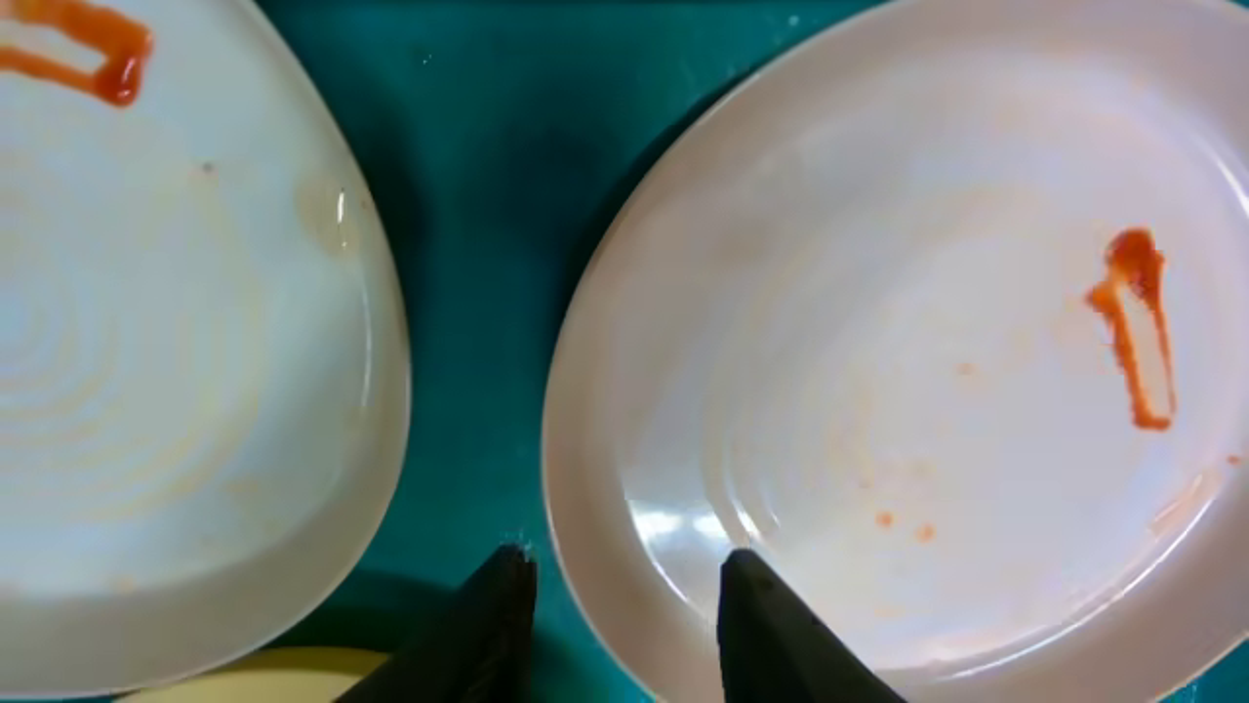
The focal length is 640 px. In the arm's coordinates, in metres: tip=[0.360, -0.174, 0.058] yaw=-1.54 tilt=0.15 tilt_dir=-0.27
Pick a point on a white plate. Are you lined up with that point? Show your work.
White plate: at (840, 403)
Going straight down, the gripper lands at: (613, 430)
Offset right in the image ≈ 0.053 m
Offset up in the image ≈ 0.004 m
Image right, in the arm's axes = (cos(yaw), sin(yaw)) = (cos(-1.54), sin(-1.54)) = (0.031, -1.000)
Image up, in the arm's axes = (-sin(yaw), cos(yaw)) = (1.000, 0.031)
Move = offset right * image right + offset up * image up = 0.053 * (0.031, -1.000) + 0.004 * (1.000, 0.031) = (0.006, -0.053) m
Target = tip + move = (0.360, -0.174) + (0.006, -0.053) = (0.366, -0.227) m
Length of the move = sqrt(0.006^2 + (-0.053)^2) = 0.053 m
Lined up (within 0.02 m)? 0.053 >= 0.02, so no
